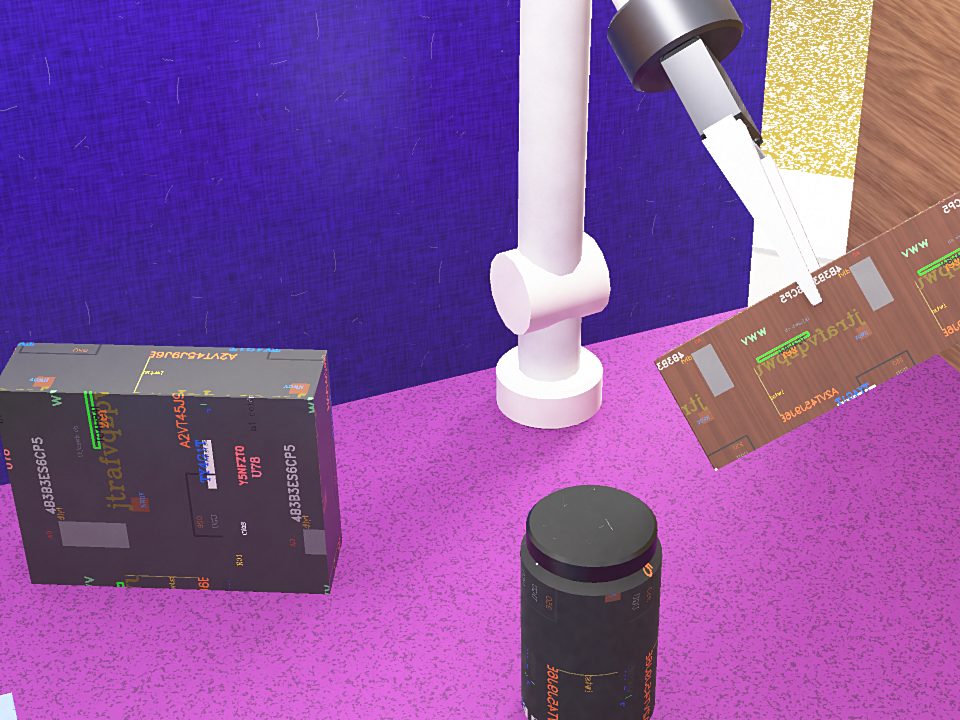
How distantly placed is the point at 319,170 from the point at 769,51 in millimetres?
2712

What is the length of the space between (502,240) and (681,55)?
594 mm

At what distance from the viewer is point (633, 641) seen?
975 mm

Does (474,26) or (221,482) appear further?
(474,26)

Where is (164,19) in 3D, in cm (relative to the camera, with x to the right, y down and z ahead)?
(-24.6, -26.5, 132.6)

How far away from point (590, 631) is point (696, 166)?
2.402 feet

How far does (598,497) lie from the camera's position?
99.1cm

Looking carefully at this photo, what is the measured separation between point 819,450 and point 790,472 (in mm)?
37

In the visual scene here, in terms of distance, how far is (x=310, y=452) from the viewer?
107.8 cm

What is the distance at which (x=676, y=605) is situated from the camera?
1125 mm

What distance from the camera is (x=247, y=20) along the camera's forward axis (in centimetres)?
135.3

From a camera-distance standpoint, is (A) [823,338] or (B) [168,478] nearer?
(A) [823,338]

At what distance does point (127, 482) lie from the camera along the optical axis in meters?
1.10

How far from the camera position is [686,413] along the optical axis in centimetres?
95.4

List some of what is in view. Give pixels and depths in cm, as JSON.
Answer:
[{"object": "jar", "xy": [590, 606], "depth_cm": 95.2}]

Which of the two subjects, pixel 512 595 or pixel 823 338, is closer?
pixel 823 338

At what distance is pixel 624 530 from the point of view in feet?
3.16

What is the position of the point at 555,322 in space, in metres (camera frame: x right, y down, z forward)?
(0.056, -0.028, 1.261)
